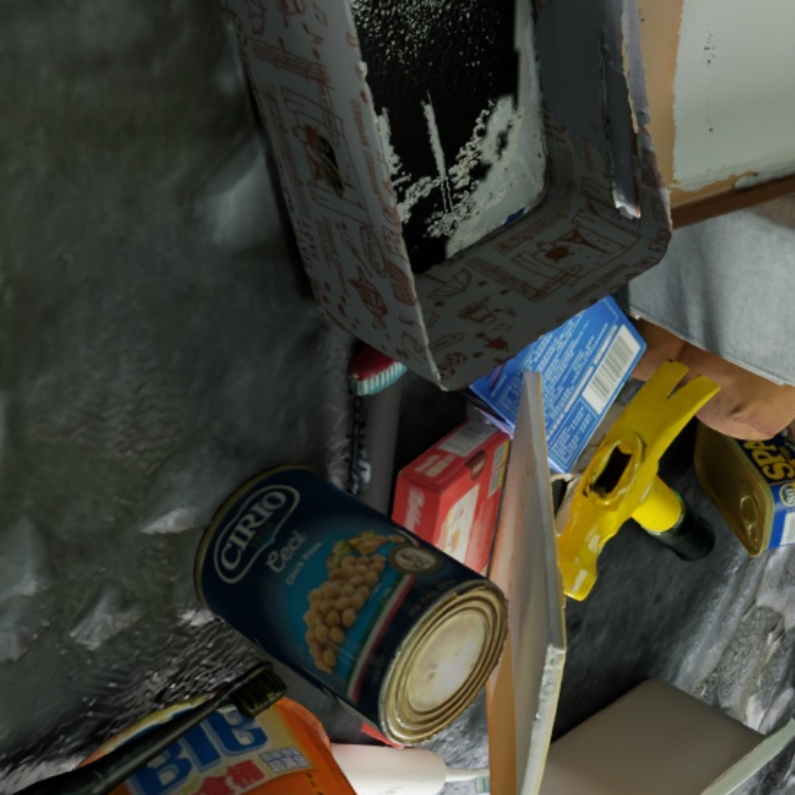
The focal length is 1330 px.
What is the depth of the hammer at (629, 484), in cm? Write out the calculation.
Edges: (715, 383), (567, 597)
Real size across the view ≈ 14.9 cm
Apparent size = √((715 − 567)² + (597 − 383)²) = 260 px
Distance from the camera = focal length × real size ÷ apparent size = 1330 × 14.9 ÷ 260 = 76.2 cm
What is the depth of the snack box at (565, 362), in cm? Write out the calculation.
Edges: (466, 395), (621, 291)
Real size across the view ≈ 9.1 cm
Apparent size = √((621 − 466)² + (395 − 291)²) = 187 px
Distance from the camera = focal length × real size ÷ apparent size = 1330 × 9.1 ÷ 187 = 64.7 cm
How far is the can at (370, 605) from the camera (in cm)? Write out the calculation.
Edges: (210, 518), (482, 688)
Real size across the view ≈ 13.2 cm
Apparent size = √((482 − 210)² + (688 − 518)²) = 321 px
Distance from the camera = focal length × real size ÷ apparent size = 1330 × 13.2 ÷ 321 = 54.7 cm
